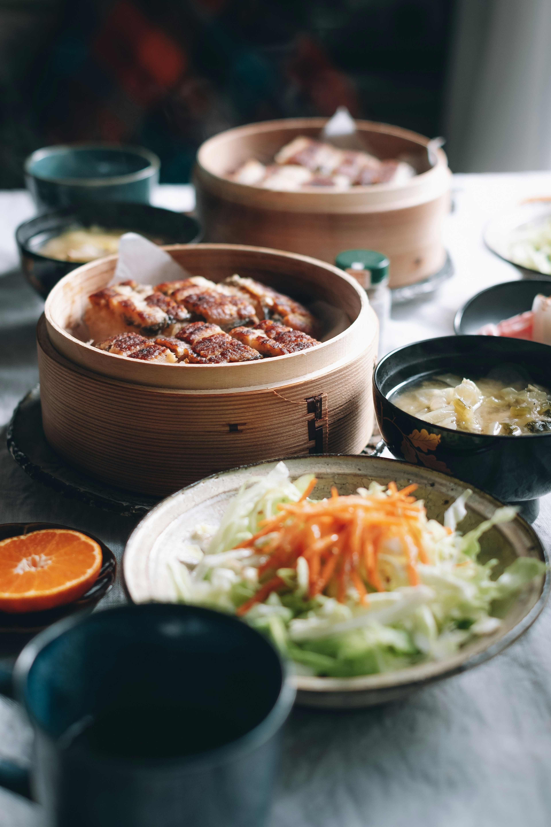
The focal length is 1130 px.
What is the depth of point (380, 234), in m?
0.81
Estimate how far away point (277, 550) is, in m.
0.51
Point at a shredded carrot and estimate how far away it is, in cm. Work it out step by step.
Pixel: (341, 542)
Opposite edges: (235, 547), (424, 522)
Size in the image = sqrt((424 - 235)^2 + (547 - 522)^2) = 191 px
Real size: about 8.5 cm
Distance = focal length * real size / size in the image = 1130 * 8.5 / 191 = 50.3 cm
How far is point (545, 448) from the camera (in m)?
0.56
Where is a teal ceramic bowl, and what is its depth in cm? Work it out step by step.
Pixel: (91, 174)
Opposite edges: (25, 176), (157, 171)
Size in the image = sqrt((157 - 25)^2 + (176 - 171)^2) = 132 px
Real size: about 11.0 cm
Distance = focal length * real size / size in the image = 1130 * 11.0 / 132 = 94.2 cm
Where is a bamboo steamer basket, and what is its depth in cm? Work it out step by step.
Pixel: (206, 398)
Opposite edges: (42, 405), (374, 361)
Size in the image = sqrt((374 - 42)^2 + (405 - 361)^2) = 335 px
Real size: about 17.8 cm
Distance = focal length * real size / size in the image = 1130 * 17.8 / 335 = 60.0 cm
